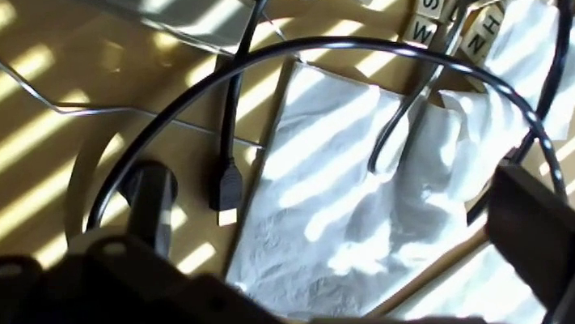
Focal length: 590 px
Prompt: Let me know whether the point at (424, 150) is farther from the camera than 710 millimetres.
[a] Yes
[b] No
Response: [b] No

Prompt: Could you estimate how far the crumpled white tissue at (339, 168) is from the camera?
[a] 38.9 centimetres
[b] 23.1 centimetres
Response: [a] 38.9 centimetres

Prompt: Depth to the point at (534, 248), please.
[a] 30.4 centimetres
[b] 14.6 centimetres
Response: [b] 14.6 centimetres

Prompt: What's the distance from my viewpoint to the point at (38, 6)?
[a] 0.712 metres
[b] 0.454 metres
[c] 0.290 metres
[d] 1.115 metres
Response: [c] 0.290 metres

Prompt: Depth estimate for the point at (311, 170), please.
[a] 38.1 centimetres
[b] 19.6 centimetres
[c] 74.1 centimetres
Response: [a] 38.1 centimetres

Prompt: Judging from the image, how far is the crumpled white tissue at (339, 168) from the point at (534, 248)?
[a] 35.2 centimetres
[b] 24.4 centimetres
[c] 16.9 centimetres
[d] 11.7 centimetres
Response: [b] 24.4 centimetres

